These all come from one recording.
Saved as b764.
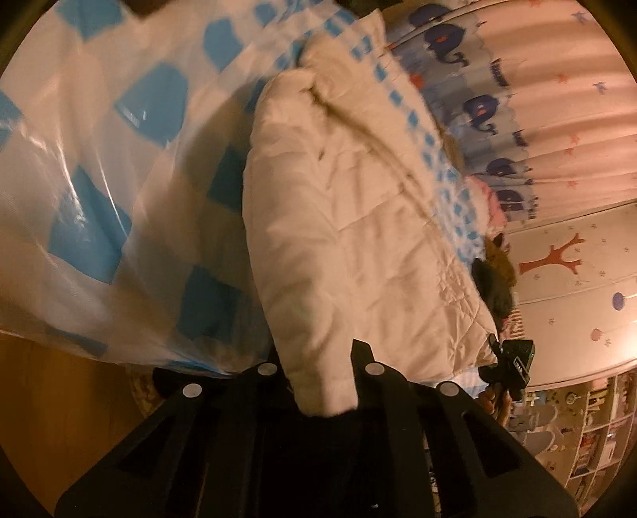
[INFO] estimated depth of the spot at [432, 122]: 78.2 centimetres
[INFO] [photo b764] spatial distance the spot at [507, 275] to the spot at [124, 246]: 185.5 centimetres
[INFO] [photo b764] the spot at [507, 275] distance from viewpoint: 129.9 centimetres
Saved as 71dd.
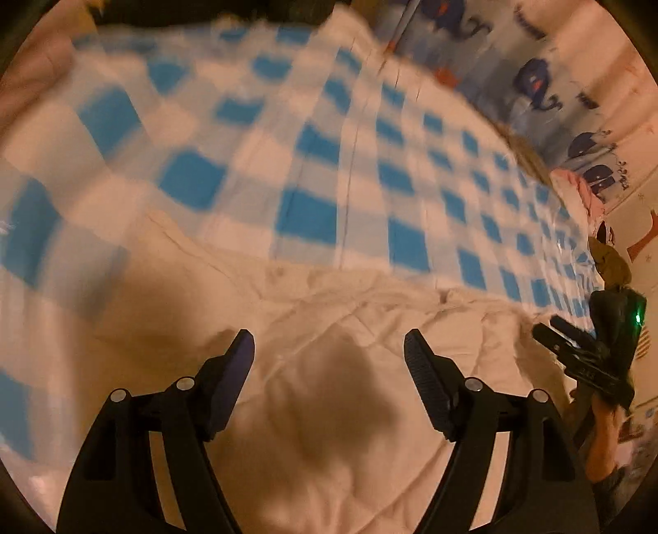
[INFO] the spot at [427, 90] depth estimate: 42.9 centimetres
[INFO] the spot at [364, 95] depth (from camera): 33.3 centimetres
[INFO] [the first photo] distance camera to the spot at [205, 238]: 16.8 centimetres
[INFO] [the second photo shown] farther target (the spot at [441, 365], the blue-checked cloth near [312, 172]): The blue-checked cloth near [312, 172]
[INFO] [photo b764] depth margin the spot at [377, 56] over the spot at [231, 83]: 36.2 centimetres
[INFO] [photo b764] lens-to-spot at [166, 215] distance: 14.3 centimetres
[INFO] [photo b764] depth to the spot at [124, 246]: 11.9 centimetres
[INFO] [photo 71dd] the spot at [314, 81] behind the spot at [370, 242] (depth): 4.1 centimetres
